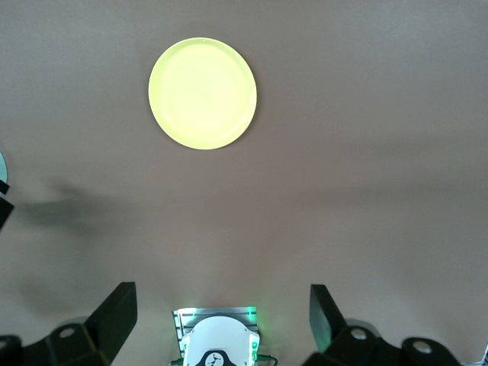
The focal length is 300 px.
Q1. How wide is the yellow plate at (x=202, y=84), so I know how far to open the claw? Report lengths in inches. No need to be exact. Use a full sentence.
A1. The width across the yellow plate at (x=202, y=84) works out to 7 inches.

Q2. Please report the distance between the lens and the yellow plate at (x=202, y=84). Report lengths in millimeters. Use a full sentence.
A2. The estimated depth of the yellow plate at (x=202, y=84) from the camera is 511 millimeters.

